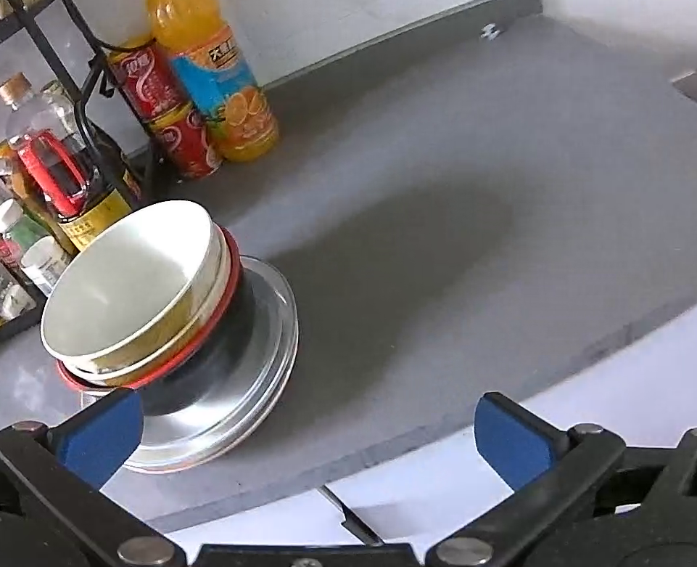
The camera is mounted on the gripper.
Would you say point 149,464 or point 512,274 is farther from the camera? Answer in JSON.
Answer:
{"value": "point 512,274"}
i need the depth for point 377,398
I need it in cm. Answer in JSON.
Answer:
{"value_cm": 38.6}
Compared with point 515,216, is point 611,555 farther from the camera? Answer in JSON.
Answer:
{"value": false}
